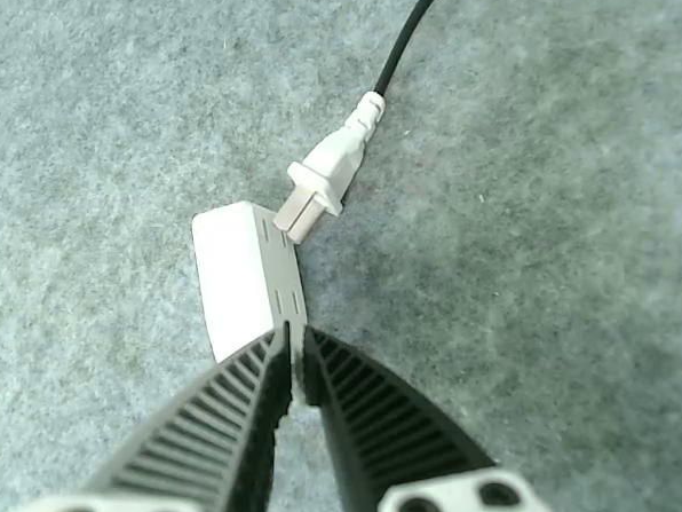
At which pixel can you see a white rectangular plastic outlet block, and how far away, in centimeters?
(239, 284), 14.2 centimeters

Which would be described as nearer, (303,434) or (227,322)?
(227,322)

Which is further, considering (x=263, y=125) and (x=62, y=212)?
(x=62, y=212)

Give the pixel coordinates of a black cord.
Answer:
(331, 176)

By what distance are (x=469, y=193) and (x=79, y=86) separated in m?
0.177

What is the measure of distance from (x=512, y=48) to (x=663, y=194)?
0.202 feet

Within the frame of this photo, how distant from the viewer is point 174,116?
20.5 centimetres

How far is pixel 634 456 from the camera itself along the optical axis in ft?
0.424

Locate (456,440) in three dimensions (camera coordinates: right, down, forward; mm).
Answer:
(20, 31, 88)

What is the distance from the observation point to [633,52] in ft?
0.479

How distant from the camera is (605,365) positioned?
135mm

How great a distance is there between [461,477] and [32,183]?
0.222 metres

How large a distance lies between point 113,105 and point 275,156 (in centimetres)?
8.3

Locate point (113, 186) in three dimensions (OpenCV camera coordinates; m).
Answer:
(-0.091, -0.028, 0.211)

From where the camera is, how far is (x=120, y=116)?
0.215 m

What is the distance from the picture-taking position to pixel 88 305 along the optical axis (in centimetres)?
20.4

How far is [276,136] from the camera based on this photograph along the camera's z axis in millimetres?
185

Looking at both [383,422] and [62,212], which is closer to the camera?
[383,422]

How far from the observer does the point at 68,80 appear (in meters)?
0.231
